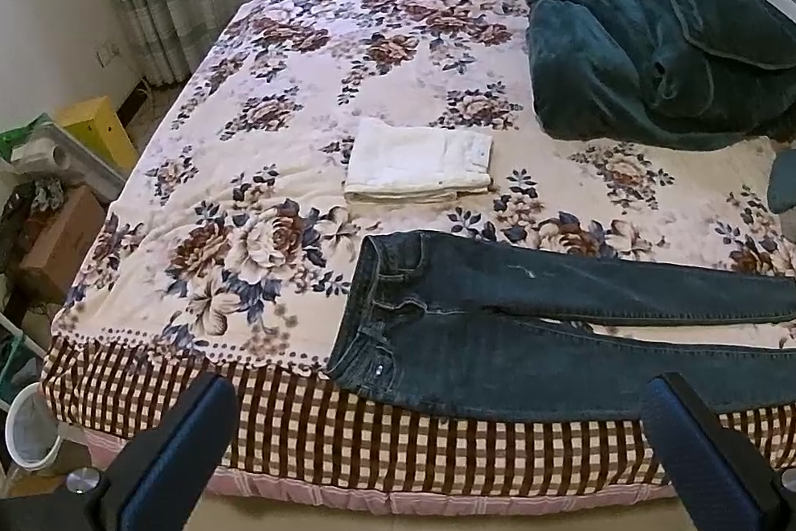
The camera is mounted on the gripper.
**Suppose the white garment at (395, 162) exactly fills one box and the dark green garment at (663, 49) exactly fills another. Which box holds the white garment at (395, 162), the bigger box or the smaller box?**
The smaller box.

**If a label said the white garment at (395, 162) is shorter than the dark green garment at (663, 49), would the label be inaccurate?**
No.

